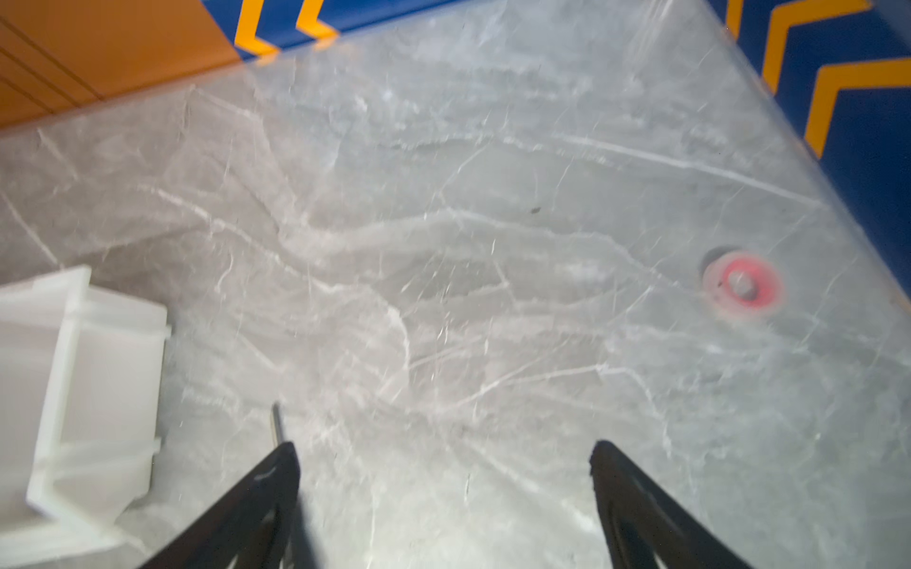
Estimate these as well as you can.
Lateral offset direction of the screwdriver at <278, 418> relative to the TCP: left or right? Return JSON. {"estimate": "left"}
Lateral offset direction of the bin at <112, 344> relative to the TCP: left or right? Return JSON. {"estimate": "left"}
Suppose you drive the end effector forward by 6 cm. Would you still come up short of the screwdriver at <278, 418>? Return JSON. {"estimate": true}
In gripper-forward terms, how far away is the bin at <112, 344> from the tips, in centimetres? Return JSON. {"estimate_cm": 14}
